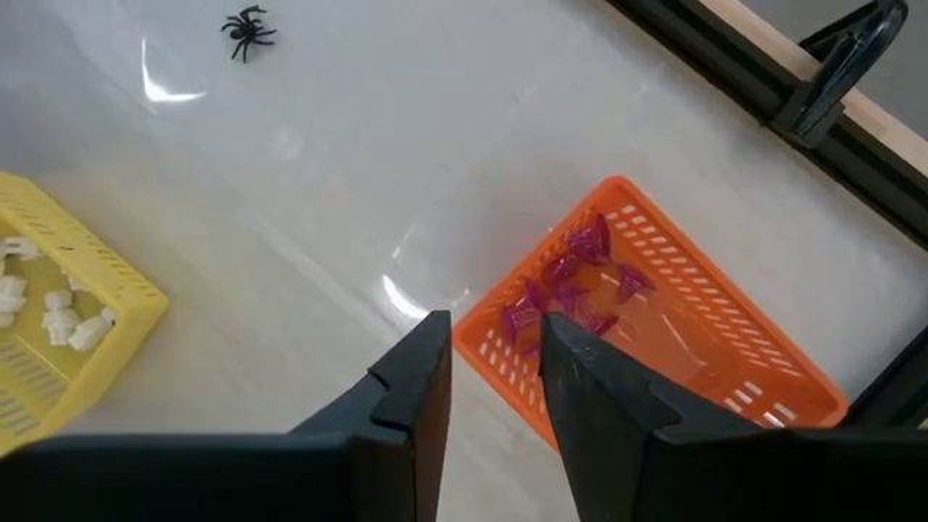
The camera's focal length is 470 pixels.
Side of the gripper the yellow basket at <55, 379> is on (as seen in the image): left
Between the orange basket at <688, 325> and the tiny black spider at <250, 29>, the one farther from the gripper's fingertips is the tiny black spider.
In image terms, the vertical direction the yellow basket at <55, 379> must move to reach the tiny black spider at <250, 29> is up.
